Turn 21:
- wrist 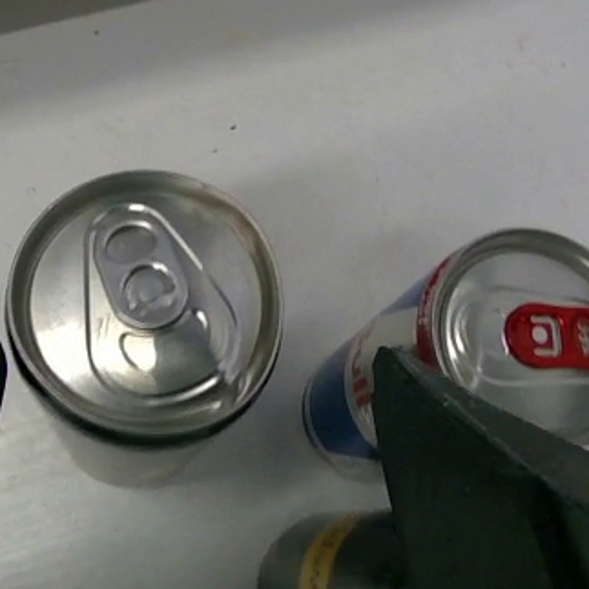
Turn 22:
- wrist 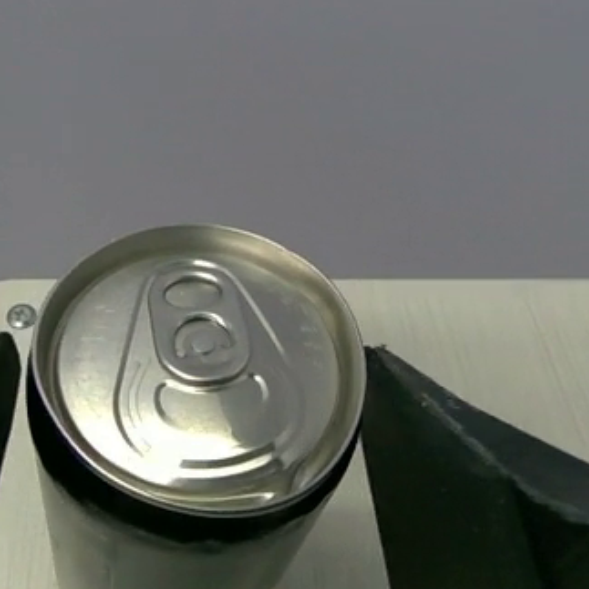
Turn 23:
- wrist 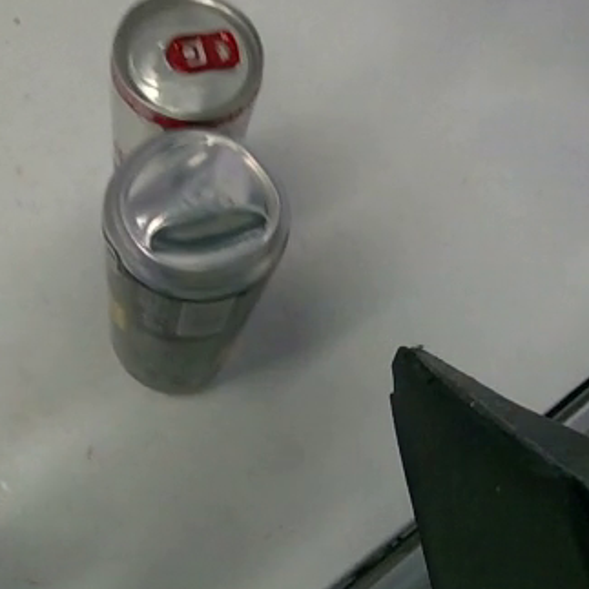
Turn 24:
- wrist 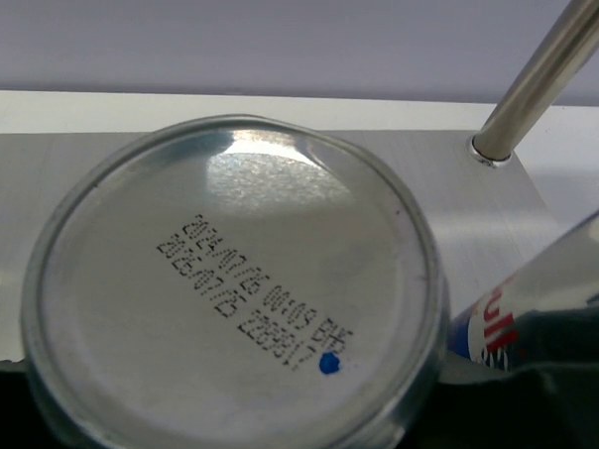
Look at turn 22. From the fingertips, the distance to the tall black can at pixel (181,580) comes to 4.7 cm.
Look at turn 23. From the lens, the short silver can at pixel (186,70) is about 23.7 cm away.
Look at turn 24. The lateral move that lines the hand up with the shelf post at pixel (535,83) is 14.7 cm to the right.
